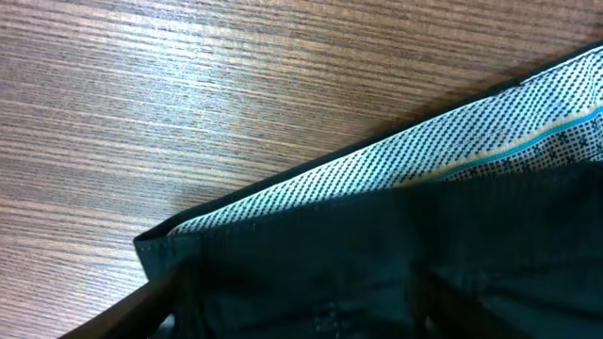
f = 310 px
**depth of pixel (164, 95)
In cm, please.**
10.5 centimeters

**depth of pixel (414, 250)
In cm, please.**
11.2 centimeters

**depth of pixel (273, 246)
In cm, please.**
11.2 centimeters

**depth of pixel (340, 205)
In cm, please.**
10.9 centimeters

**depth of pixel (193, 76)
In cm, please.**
10.3 centimeters

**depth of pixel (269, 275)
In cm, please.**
11.4 centimeters

